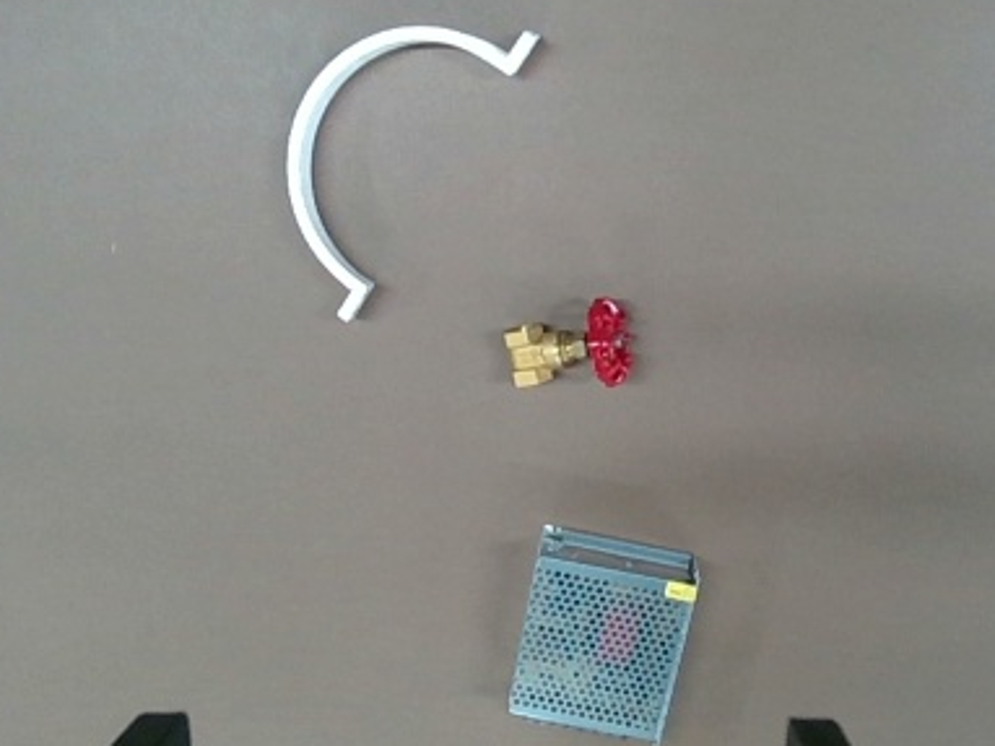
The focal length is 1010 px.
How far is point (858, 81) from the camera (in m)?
0.58
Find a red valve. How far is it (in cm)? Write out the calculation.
Position in the image: (609, 336)
Edges: (599, 300), (620, 383)
Size in the image = sqrt((620 - 599)^2 + (383 - 300)^2) = 86 px
Actual size: about 5.0 cm
Depth = focal length * actual size / size in the image = 1010 * 5.0 / 86 = 58.7 cm
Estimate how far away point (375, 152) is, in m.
0.60
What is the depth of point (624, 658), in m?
0.63
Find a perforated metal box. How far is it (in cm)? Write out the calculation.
Position in the image: (609, 614)
Edges: (580, 726), (625, 541)
Size in the image = sqrt((625 - 580)^2 + (726 - 541)^2) = 190 px
Actual size: about 12.2 cm
Depth = focal length * actual size / size in the image = 1010 * 12.2 / 190 = 64.9 cm
